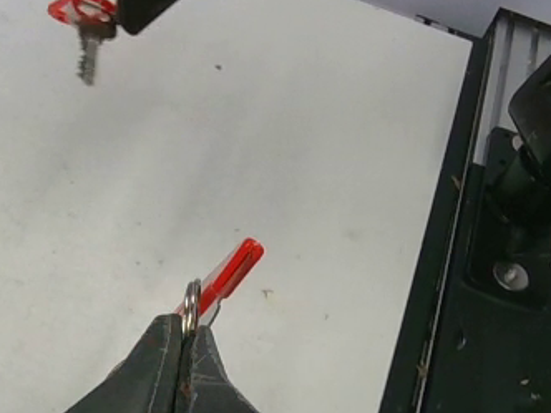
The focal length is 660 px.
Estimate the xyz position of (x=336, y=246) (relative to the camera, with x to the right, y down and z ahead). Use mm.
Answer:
(49, 34, 551)

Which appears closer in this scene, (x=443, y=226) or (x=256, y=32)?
(x=443, y=226)

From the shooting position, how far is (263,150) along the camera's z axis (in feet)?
1.971

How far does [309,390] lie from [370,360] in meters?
0.056

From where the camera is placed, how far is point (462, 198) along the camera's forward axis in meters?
0.618

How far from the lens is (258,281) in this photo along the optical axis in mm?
511

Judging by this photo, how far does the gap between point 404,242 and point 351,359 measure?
0.417 ft

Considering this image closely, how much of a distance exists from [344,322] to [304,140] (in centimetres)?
19.0

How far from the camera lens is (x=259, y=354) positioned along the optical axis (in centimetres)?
47.2

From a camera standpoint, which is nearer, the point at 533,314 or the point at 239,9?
the point at 533,314

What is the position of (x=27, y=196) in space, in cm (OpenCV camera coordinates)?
(-20.0, -0.8, 51.2)

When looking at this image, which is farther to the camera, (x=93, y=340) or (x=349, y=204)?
(x=349, y=204)

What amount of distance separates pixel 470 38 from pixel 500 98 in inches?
4.17

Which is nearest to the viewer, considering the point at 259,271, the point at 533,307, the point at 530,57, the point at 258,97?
the point at 259,271

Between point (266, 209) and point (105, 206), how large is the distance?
0.442ft

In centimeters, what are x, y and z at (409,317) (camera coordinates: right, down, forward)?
(10.5, 8.9, 52.6)

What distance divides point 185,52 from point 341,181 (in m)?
0.209

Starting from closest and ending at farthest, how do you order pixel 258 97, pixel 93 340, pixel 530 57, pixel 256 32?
pixel 93 340 < pixel 258 97 < pixel 256 32 < pixel 530 57

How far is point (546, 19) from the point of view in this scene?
80.3cm

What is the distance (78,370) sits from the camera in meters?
0.432

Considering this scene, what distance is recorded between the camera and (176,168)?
56.5cm

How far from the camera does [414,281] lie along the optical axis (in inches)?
21.59

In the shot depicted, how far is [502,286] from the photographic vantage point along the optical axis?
55.4 centimetres
